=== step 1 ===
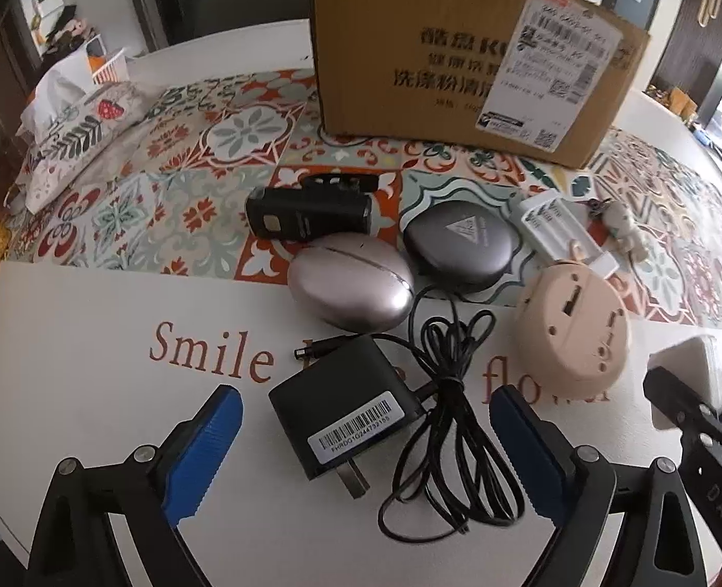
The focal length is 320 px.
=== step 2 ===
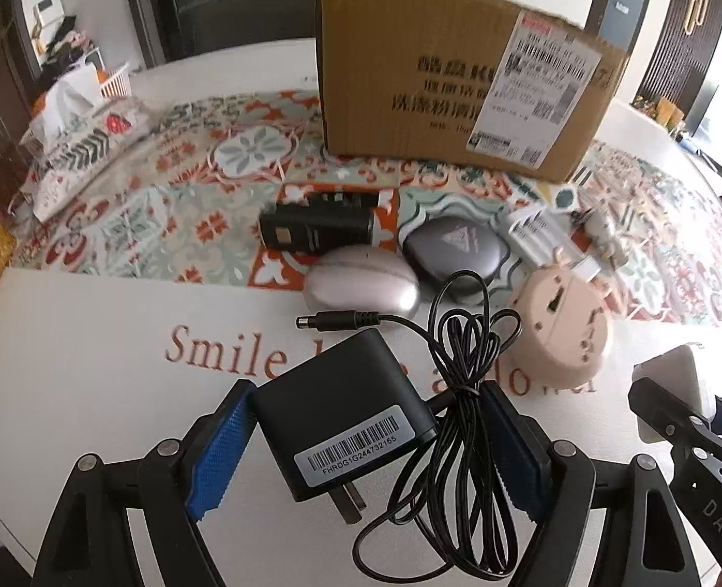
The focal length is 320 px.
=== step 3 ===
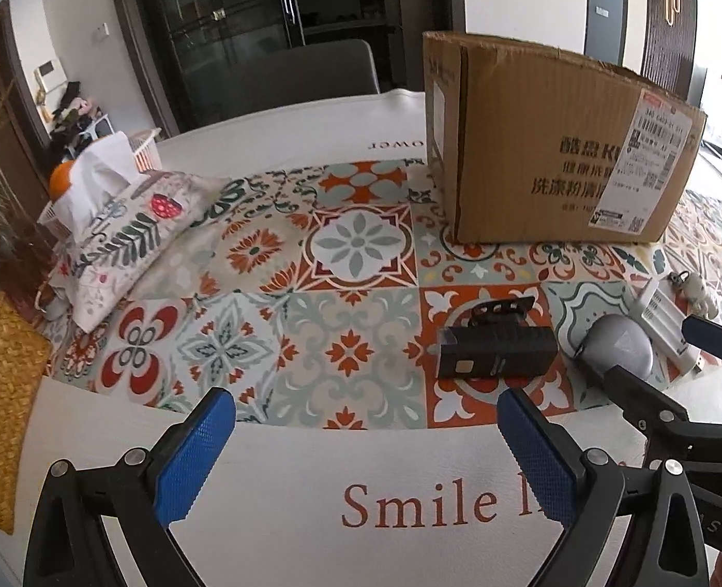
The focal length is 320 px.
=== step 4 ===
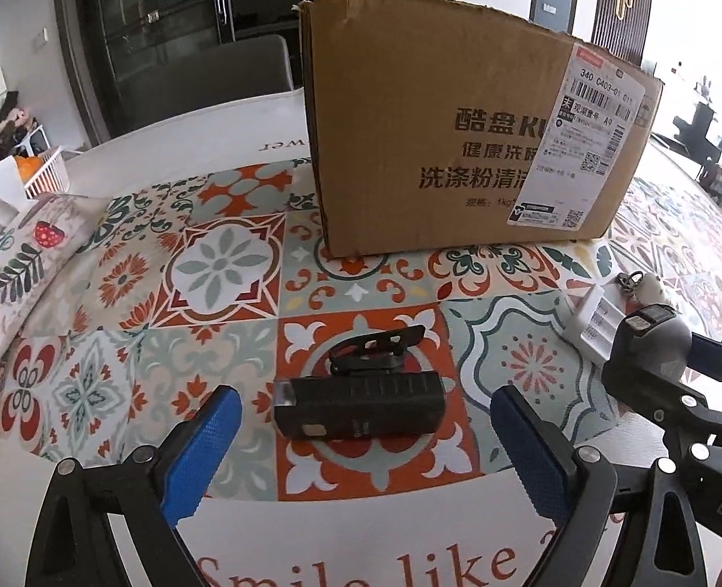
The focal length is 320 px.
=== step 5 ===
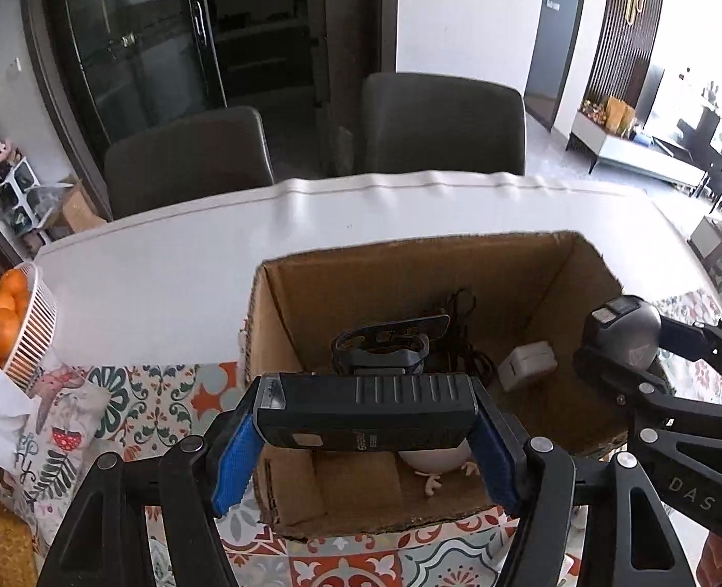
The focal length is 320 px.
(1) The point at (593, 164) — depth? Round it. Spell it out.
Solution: Seventy-three inches
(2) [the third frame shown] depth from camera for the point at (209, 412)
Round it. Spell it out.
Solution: Four inches
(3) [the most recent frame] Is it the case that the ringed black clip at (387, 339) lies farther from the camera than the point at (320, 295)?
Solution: No
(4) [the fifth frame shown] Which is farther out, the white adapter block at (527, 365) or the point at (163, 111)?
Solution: The point at (163, 111)
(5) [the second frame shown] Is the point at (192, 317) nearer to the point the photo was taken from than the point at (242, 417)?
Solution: No
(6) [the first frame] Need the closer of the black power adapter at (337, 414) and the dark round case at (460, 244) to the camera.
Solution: The black power adapter
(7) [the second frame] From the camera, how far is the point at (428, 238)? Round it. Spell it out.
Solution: Seven inches
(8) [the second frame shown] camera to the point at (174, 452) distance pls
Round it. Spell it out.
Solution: Three inches
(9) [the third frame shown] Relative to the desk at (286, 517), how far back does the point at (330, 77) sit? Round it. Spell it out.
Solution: Seventeen inches
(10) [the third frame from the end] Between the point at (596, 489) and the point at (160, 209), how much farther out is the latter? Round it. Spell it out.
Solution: Nine inches
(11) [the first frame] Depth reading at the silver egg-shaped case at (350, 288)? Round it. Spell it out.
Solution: Six inches
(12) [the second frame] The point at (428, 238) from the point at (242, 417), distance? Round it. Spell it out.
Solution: Five inches
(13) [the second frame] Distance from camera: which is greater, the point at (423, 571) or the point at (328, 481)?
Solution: The point at (423, 571)
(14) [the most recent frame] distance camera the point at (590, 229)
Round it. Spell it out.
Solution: Seventeen inches
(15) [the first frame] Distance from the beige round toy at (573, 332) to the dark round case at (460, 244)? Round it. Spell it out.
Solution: Three inches
